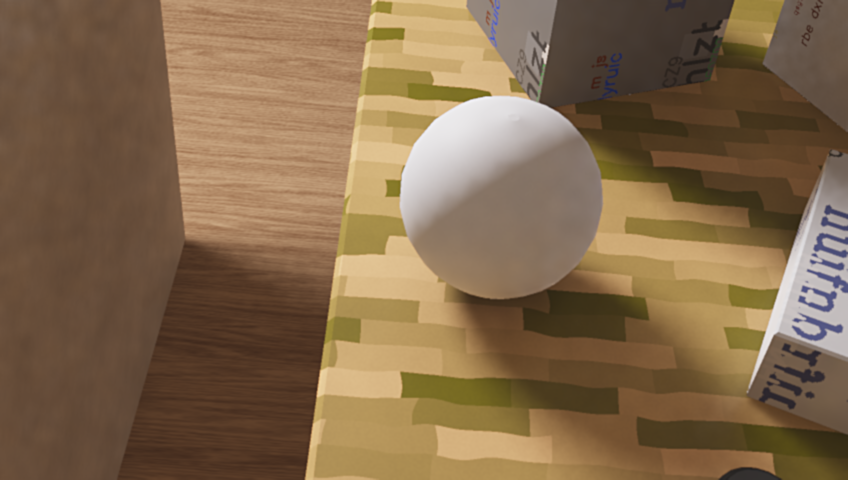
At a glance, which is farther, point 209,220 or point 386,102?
point 209,220

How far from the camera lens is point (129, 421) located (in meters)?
1.067

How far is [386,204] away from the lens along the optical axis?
0.348 meters

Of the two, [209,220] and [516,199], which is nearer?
[516,199]

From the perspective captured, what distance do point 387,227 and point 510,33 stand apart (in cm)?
10.0

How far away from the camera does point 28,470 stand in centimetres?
77.4

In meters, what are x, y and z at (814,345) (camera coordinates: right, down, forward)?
(0.099, 0.027, 0.282)

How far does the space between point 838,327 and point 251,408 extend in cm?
87.7

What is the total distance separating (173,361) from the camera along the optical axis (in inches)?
44.90

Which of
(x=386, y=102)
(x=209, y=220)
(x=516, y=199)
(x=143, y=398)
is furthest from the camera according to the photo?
(x=209, y=220)

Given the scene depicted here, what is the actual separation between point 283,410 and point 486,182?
0.857 meters

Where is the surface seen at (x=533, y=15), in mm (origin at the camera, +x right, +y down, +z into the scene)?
(37, -76, 377)

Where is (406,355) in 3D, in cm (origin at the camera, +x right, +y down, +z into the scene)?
(-0.5, 3.2, 30.4)

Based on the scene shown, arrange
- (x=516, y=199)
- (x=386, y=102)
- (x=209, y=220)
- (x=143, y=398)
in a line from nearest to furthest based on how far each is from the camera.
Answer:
(x=516, y=199)
(x=386, y=102)
(x=143, y=398)
(x=209, y=220)

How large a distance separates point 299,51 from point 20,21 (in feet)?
2.887

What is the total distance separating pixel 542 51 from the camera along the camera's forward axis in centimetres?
37.5

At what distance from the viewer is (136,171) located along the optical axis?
1014mm

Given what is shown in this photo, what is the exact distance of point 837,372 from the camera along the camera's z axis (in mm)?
283

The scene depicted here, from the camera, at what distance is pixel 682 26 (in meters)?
0.385

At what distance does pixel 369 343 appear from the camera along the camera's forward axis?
1.006 feet

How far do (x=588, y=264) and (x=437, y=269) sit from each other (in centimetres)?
5.7

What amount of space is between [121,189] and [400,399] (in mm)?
725

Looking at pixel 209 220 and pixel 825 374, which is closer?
pixel 825 374
